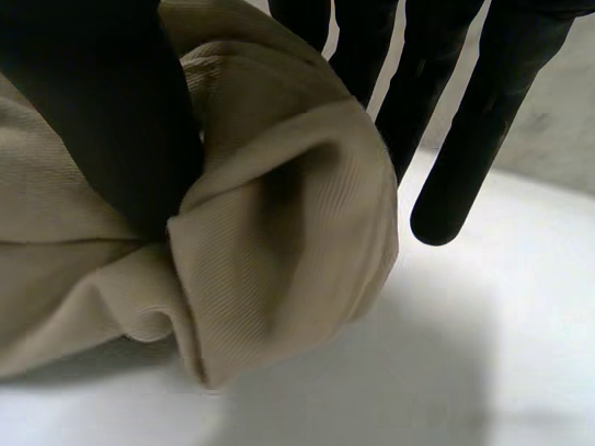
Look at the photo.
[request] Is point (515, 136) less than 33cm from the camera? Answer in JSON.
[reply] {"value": false}
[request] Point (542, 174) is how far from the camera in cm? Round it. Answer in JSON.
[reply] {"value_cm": 55}
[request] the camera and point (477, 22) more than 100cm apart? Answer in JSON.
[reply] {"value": false}
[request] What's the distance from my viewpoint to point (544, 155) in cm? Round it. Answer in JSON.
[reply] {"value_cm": 55}
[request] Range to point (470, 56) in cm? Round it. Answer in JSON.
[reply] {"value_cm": 56}
